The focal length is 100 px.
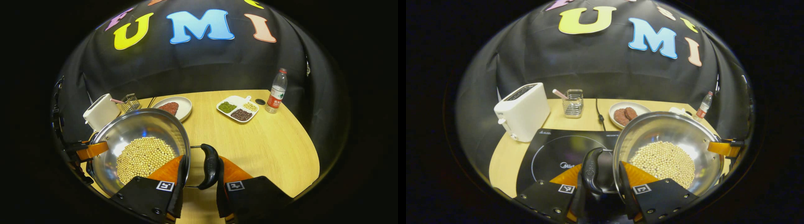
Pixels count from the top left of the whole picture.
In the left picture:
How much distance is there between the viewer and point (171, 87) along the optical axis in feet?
1.971

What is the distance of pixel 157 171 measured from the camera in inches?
3.39

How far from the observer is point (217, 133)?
33.6cm

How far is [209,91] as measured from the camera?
616mm

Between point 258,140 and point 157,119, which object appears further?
point 258,140

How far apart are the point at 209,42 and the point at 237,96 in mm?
371

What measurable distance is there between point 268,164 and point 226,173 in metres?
0.222

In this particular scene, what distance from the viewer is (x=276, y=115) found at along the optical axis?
35.1 centimetres

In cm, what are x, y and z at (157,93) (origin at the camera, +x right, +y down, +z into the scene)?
(-29.1, -16.3, 62.8)

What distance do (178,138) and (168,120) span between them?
0.158 feet

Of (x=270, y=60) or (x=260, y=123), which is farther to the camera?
(x=270, y=60)

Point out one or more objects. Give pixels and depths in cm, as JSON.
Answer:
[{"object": "table", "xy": [249, 146], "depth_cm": 26.7}]

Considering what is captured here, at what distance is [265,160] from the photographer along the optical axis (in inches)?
8.29

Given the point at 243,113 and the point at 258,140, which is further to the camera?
the point at 243,113

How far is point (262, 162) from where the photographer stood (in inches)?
8.34

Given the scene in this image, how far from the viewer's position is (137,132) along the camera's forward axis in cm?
22.9

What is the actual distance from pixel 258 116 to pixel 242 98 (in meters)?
0.138

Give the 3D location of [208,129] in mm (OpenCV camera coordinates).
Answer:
(31, 63, 356)
